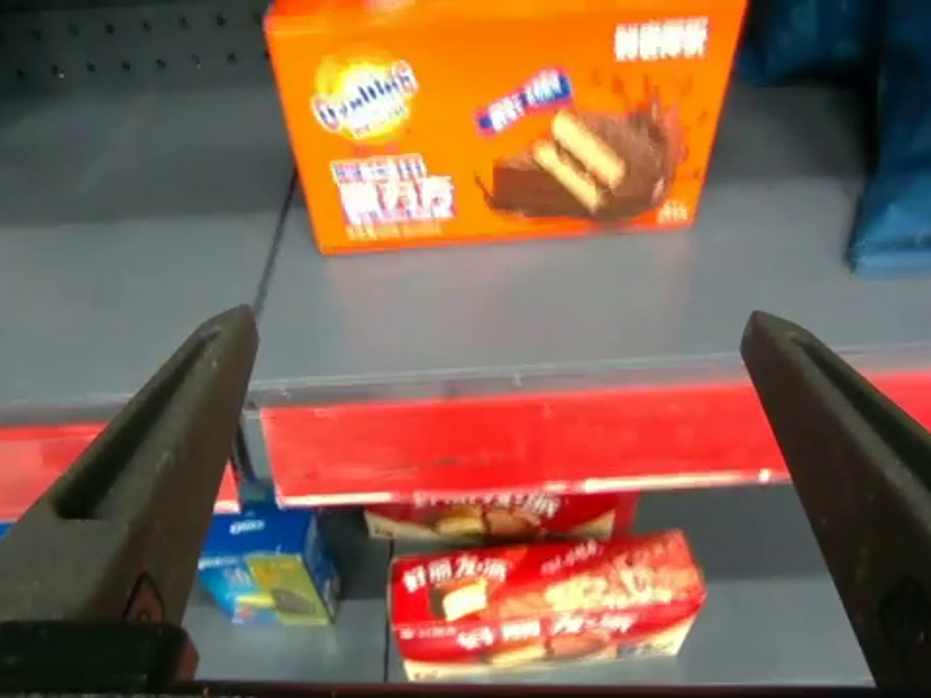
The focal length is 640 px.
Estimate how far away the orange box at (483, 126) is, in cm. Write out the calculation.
Real span ≈ 18.6 cm
Opposite edges: (289, 126), (716, 126)
Span in the image = 716 - 289 = 427 px
Distance from the camera = focal length × real span / span in the image = 640 × 18.6 / 427 = 27.9 cm
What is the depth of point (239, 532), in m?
0.506
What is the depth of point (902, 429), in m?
0.089
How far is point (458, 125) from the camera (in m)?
0.281
